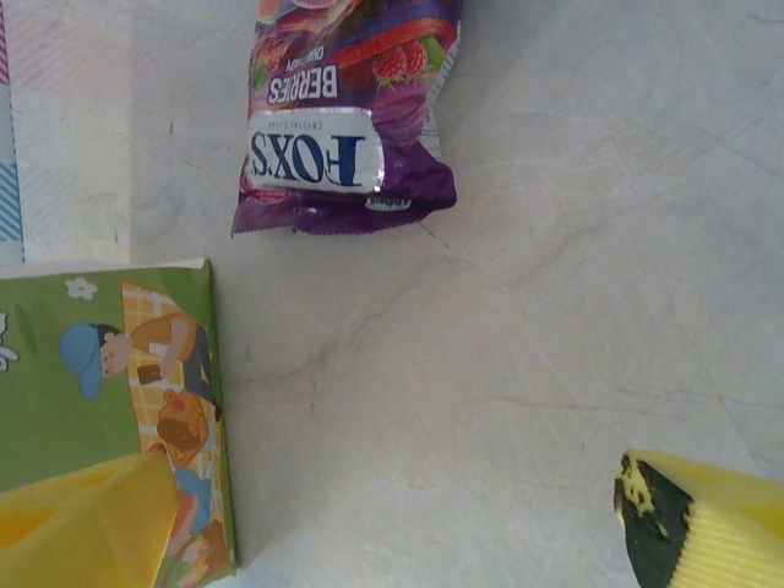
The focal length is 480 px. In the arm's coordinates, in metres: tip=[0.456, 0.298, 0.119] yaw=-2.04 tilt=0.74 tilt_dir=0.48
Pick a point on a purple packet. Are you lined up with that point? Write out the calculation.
Purple packet: at (349, 123)
Where the gripper would land if lowered vertically: (559, 379)
Offset right in the picture ≈ -0.064 m
Offset up in the picture ≈ 0.094 m
Picture right, in the arm's axes = (cos(yaw), sin(yaw)) = (cos(-2.04), sin(-2.04)) = (-0.452, -0.892)
Picture up, in the arm's axes = (-sin(yaw), cos(yaw)) = (0.892, -0.452)
Move = offset right × picture right + offset up × picture up = -0.064 × (-0.452, -0.892) + 0.094 × (0.892, -0.452) = (0.113, 0.015) m
New position = tip + move = (0.456, 0.298) + (0.113, 0.015) = (0.569, 0.313) m
Distance to move = √(0.113² + 0.015²) = 0.114 m
Lined up (within 0.02 m)? 0.114 ≥ 0.02, so no
